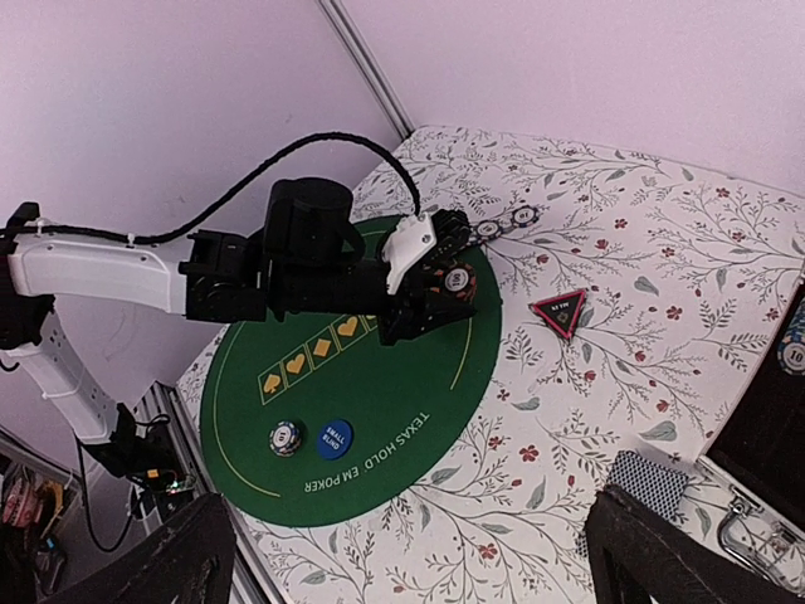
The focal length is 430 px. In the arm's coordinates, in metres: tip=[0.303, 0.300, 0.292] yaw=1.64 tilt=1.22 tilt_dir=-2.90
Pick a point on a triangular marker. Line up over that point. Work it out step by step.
Triangular marker: pixel (560, 311)
Going straight down, the gripper lands at: (564, 576)
Gap right in the image ≈ 0.049 m
Gap up in the image ≈ 0.252 m
Image right, in the arm's axes = (cos(yaw), sin(yaw)) = (cos(1.64), sin(1.64)) = (-0.069, 0.998)
Image up, in the arm's axes = (-sin(yaw), cos(yaw)) = (-0.998, -0.069)
Move = gap right × image right + gap up × image up = 0.049 × (-0.069, 0.998) + 0.252 × (-0.998, -0.069) = (-0.255, 0.032) m
Target = tip + move = (0.303, 0.300) + (-0.255, 0.032) = (0.048, 0.332) m
Distance to move = √((-0.255)² + 0.032²) = 0.257 m
Lined up before the move (within 0.02 m)? 0.257 ≥ 0.02, so no
